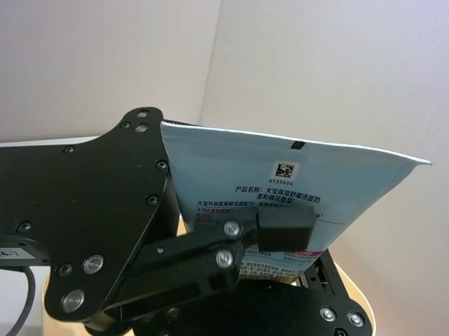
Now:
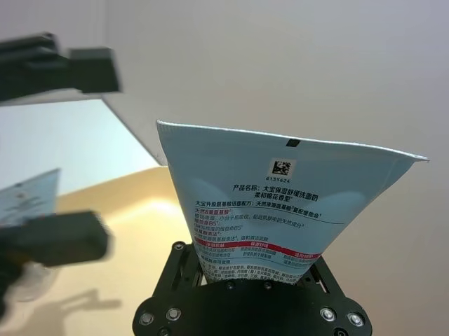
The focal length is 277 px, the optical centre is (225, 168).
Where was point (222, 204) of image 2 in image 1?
moved
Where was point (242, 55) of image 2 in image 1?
[357, 96]
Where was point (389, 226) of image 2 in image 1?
out of view
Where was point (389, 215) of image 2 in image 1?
out of view
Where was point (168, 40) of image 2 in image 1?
[274, 79]
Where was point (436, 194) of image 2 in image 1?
out of view
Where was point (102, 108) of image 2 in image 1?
hidden
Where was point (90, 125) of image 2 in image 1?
hidden
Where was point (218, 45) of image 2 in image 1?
[330, 85]
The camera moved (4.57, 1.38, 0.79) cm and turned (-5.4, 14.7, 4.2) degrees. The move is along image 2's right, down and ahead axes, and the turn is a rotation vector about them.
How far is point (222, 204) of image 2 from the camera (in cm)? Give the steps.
Match in image 1: it moved, so can't triangulate
Estimated depth ≈ 9.4 cm
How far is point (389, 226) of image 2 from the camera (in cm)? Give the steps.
Match in image 1: out of view, so can't triangulate
Estimated depth ≈ 28.8 cm
